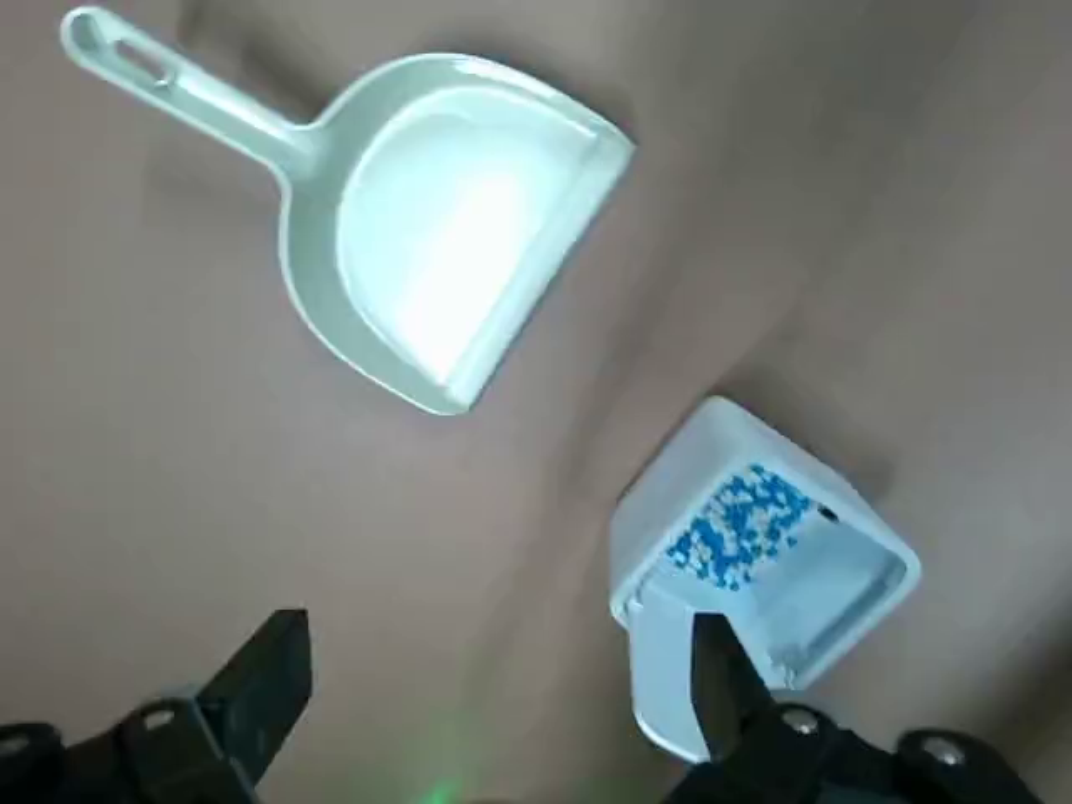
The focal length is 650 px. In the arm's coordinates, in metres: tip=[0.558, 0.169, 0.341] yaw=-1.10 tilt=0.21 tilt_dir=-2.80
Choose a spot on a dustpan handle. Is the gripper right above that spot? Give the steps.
Dustpan handle: pixel (106, 46)
Where the gripper would land: (548, 327)
Offset right in the image ≈ -0.242 m
Offset up in the image ≈ 0.175 m
Image right, in the arm's axes = (cos(yaw), sin(yaw)) = (cos(-1.10), sin(-1.10)) = (0.454, -0.891)
Image up, in the arm's axes = (-sin(yaw), cos(yaw)) = (0.891, 0.454)
Move = offset right × image right + offset up × image up = -0.242 × (0.454, -0.891) + 0.175 × (0.891, 0.454) = (0.046, 0.295) m
Goal = tip + move = (0.558, 0.169) + (0.046, 0.295) = (0.604, 0.464) m
Length of the move = √(0.046² + 0.295²) = 0.299 m
Lined up (within 0.02 m)? 0.299 ≥ 0.02, so no
